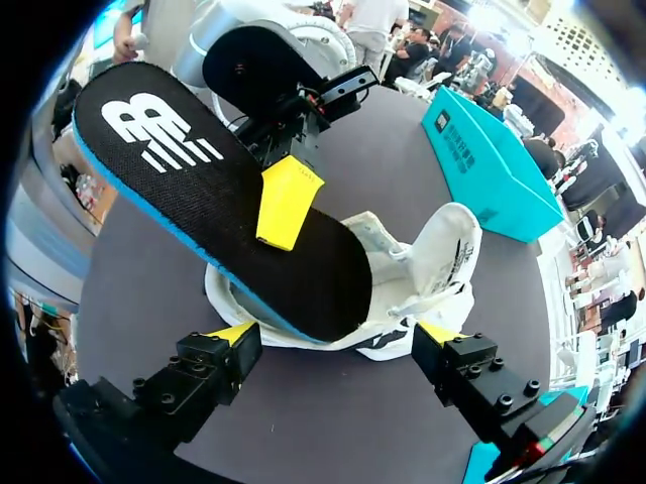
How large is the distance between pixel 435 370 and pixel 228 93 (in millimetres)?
211

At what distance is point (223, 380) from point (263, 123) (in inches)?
6.06

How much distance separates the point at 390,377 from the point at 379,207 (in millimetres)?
239

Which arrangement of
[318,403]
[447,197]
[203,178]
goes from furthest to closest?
[447,197] > [318,403] > [203,178]

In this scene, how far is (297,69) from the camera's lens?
0.101 metres

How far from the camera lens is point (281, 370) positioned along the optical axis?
19.2 cm

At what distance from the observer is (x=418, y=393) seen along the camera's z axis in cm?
20.6

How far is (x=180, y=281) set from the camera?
0.203 meters

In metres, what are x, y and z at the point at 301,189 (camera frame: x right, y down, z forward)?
(-0.017, -0.027, 0.095)

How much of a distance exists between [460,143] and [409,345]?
1.283 ft

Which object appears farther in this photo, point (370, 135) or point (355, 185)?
point (370, 135)

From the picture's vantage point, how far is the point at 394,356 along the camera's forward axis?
0.209m

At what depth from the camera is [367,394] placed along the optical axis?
0.197 meters

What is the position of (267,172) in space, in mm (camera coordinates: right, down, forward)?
(-33, -36, 92)

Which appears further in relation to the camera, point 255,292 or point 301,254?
point 301,254

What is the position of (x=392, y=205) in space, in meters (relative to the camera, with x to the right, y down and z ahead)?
(0.086, -0.068, 0.326)

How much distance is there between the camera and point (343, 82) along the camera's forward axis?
101 millimetres

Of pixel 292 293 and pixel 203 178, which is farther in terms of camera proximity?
pixel 292 293

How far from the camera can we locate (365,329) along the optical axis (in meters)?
0.136

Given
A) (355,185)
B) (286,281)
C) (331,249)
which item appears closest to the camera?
(286,281)

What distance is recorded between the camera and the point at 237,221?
80 mm

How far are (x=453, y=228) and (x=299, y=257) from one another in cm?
11.1

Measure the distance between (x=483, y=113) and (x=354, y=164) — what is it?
0.493 meters
